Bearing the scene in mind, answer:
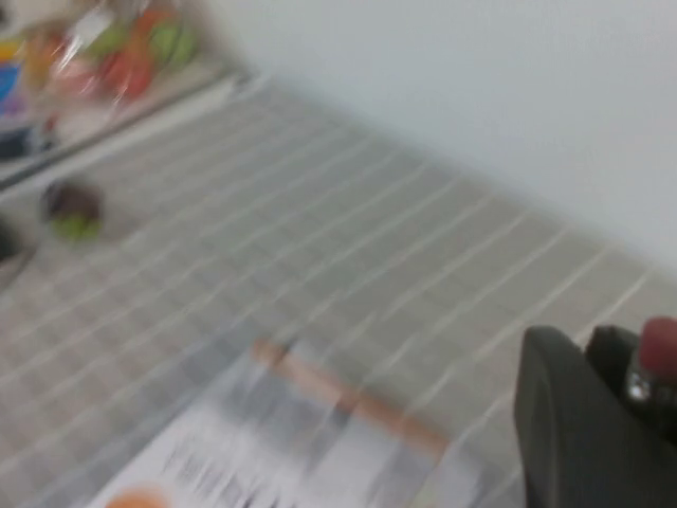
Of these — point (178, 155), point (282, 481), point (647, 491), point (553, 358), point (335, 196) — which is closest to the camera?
point (647, 491)

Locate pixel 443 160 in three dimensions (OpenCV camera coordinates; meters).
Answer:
(0.140, -0.125, 0.788)

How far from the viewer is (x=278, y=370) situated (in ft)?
1.773

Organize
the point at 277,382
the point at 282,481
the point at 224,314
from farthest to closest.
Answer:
the point at 224,314 → the point at 277,382 → the point at 282,481

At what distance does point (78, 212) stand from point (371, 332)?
382 mm

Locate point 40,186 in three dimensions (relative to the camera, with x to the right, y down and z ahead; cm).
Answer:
(-37.5, -9.7, 83.5)

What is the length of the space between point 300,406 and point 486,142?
1.254ft

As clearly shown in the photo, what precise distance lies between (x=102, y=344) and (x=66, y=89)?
0.549m

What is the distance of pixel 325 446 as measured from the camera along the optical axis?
0.486 m

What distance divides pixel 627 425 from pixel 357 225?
0.650m

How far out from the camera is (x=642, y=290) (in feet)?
2.032

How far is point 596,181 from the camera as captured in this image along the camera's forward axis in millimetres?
641

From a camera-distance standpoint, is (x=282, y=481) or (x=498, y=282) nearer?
(x=282, y=481)

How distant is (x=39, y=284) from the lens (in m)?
0.693

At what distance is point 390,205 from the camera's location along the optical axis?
29.41 inches

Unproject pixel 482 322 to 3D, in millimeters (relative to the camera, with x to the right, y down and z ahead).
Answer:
(145, 58, 608)

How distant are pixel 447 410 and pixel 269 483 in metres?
0.165

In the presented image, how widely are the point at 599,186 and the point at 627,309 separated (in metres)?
0.126

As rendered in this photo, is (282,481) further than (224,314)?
No

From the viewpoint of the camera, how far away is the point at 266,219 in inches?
29.53

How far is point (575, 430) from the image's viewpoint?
0.258 ft

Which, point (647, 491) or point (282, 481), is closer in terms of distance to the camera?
point (647, 491)

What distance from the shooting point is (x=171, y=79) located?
103.1 centimetres
